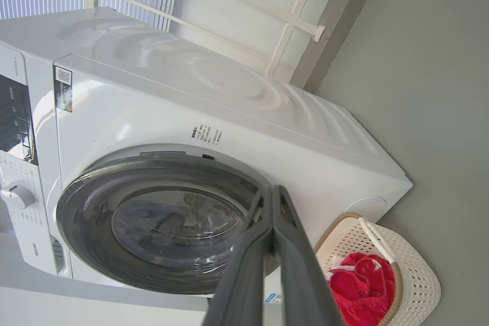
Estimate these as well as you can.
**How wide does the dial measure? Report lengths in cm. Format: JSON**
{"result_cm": 4.9}

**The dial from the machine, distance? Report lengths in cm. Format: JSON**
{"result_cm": 37.6}

